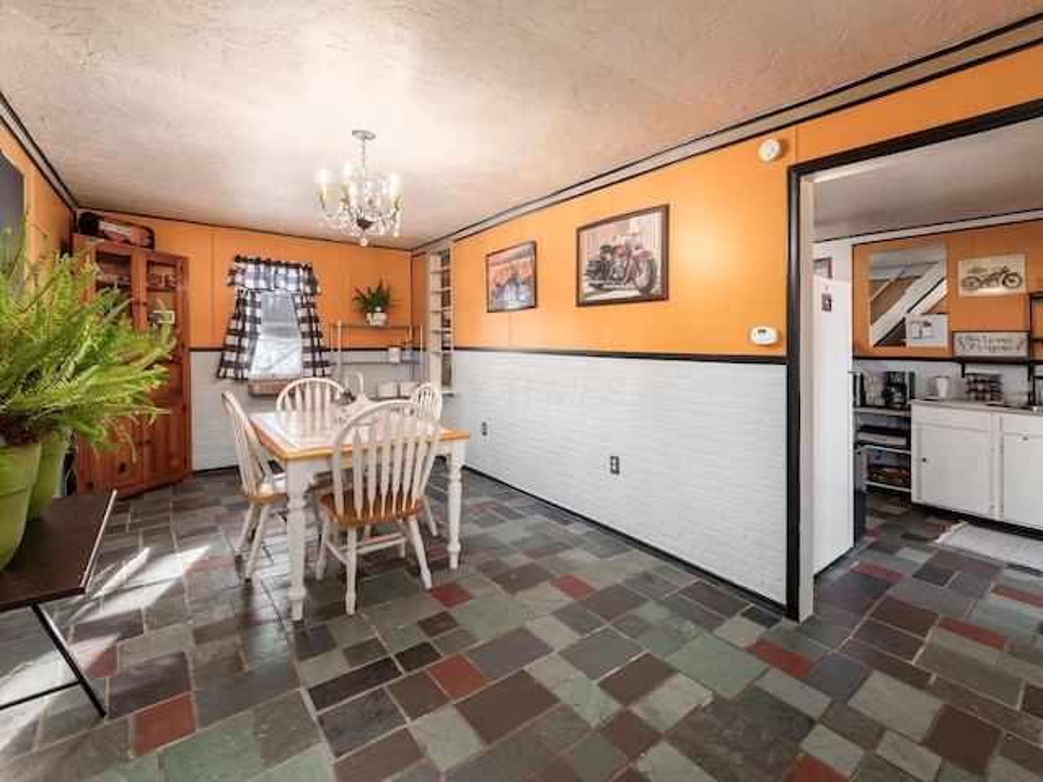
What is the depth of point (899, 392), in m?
4.422
